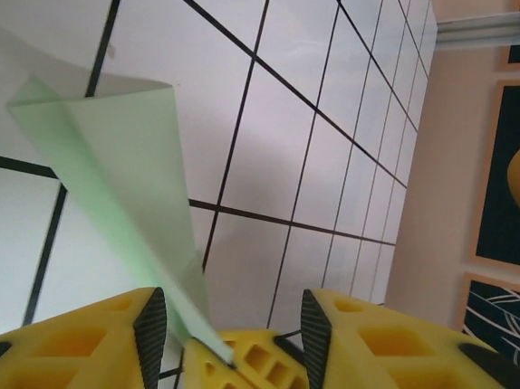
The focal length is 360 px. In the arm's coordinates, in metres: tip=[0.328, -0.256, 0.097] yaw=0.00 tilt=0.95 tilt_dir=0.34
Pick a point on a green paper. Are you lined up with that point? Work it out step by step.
Green paper: at (112, 148)
Going straight down, the gripper lands at: (62, 232)
Error right in the picture ≈ 0.025 m
Error up in the picture ≈ 0.032 m
Picture right, in the arm's axes = (cos(yaw), sin(yaw)) = (cos(0.00), sin(0.00)) = (1.000, 0.000)
Picture up, in the arm's axes = (-sin(yaw), cos(yaw)) = (0.000, 1.000)
Move = error right * picture right + error up * picture up = 0.025 * (1.000, 0.000) + 0.032 * (0.000, 1.000) = (0.025, 0.032) m
New position = tip + move = (0.328, -0.256) + (0.025, 0.032) = (0.353, -0.224) m
Length of the move = sqrt(0.025^2 + 0.032^2) = 0.041 m
Lined up (within 0.02 m)? 0.041 >= 0.02, so no
